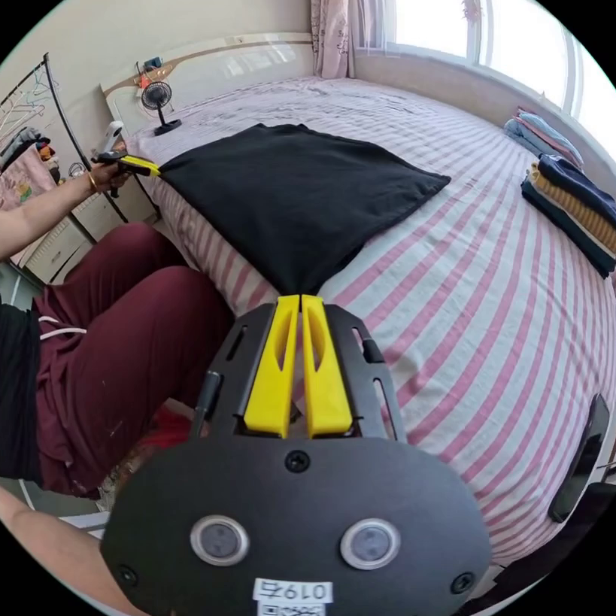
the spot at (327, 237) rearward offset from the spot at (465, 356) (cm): 6.3
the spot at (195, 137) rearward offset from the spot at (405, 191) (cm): 34.8
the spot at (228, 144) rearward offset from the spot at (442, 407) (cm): 31.0
